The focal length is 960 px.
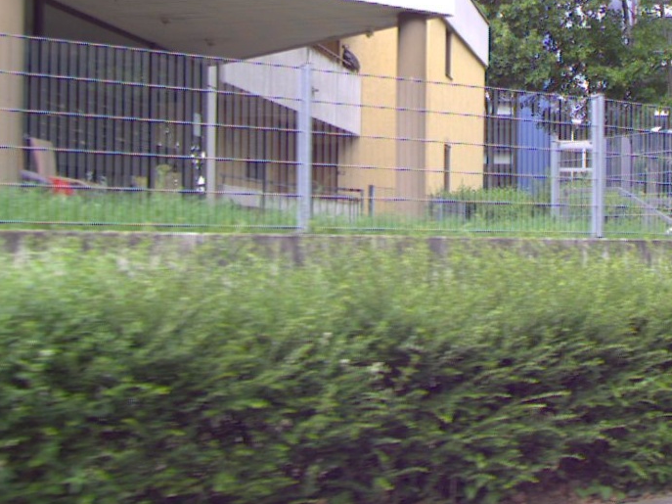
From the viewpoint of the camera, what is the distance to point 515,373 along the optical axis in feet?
14.8

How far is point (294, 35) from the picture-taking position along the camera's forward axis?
12.0m

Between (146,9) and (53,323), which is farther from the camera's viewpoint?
(146,9)

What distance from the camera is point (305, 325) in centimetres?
405

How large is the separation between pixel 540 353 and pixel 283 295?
1194 mm

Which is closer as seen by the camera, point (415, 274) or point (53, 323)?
point (53, 323)

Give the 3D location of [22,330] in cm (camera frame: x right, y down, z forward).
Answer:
(-111, 27, 360)

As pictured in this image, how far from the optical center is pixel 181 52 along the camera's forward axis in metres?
13.4

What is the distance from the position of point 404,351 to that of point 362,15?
23.8ft

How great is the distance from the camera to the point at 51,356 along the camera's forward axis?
355 centimetres

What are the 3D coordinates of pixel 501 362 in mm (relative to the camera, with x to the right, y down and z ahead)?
(774, 492, 4451)

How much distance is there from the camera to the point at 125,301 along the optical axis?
3608mm

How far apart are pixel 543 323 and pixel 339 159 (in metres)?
17.2

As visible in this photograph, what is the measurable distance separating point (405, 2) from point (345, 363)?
6725 millimetres

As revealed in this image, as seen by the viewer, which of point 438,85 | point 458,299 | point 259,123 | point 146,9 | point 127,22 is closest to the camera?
point 458,299

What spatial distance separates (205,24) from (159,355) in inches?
333

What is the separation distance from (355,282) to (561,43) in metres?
32.5

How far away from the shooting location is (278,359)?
12.8ft

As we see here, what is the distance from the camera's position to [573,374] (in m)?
4.61

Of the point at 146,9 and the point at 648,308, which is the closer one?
the point at 648,308

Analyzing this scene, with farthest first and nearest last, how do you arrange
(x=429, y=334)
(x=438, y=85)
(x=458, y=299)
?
(x=438, y=85), (x=458, y=299), (x=429, y=334)

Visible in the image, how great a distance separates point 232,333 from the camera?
156 inches

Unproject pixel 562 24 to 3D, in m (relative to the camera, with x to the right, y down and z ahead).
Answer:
(8.39, -8.05, 34.70)
